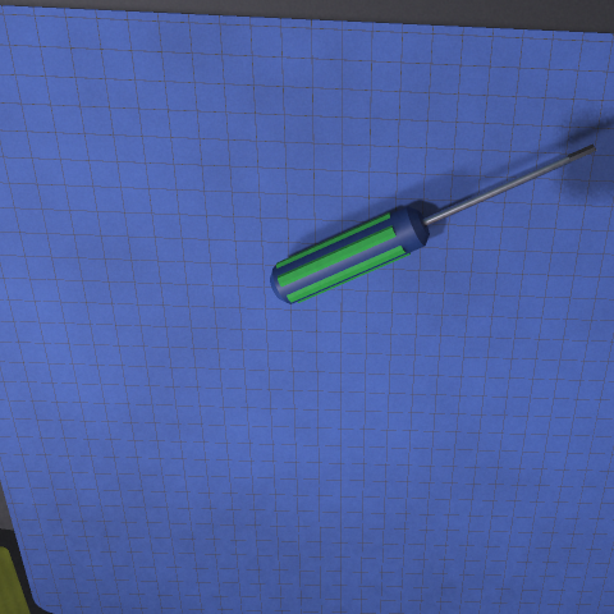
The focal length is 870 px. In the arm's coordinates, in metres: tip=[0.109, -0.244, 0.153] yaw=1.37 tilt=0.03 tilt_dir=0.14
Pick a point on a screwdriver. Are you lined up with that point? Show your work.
Screwdriver: pixel (377, 243)
Spot straight below the gripper: (386, 132)
Offset right in the picture: about -0.004 m
Offset up in the picture: about -0.036 m
Picture right, in the arm's axes = (cos(yaw), sin(yaw)) = (cos(1.37), sin(1.37)) = (0.199, 0.980)
Picture up, in the arm's axes = (-sin(yaw), cos(yaw)) = (-0.980, 0.199)
Move = offset right * picture right + offset up * picture up = -0.004 * (0.199, 0.980) + (-0.036) * (-0.980, 0.199) = (0.034, -0.011) m
New position = tip + move = (0.109, -0.244) + (0.034, -0.011) = (0.143, -0.255) m
Length of the move = sqrt(0.034^2 + (-0.011)^2) = 0.036 m
Lined up (within 0.02 m)? 0.036 >= 0.02, so no
